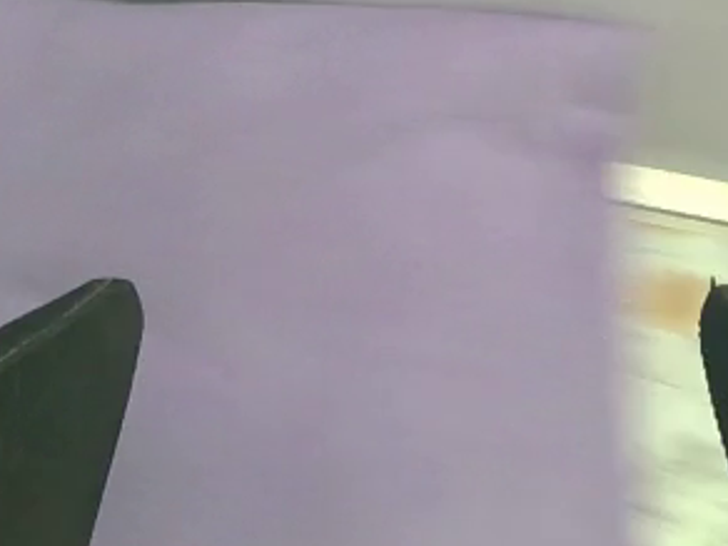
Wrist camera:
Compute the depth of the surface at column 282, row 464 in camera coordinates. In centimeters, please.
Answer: Maybe 32.9 cm.
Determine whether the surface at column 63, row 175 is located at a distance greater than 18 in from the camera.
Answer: no
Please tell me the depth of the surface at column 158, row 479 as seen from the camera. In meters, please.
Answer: Approximately 0.326 m.
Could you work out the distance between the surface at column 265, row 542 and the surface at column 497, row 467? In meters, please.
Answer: It comes to 0.079 m.
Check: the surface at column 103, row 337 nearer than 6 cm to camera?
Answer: no
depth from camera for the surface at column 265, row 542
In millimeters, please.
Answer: I'd estimate 324 mm.
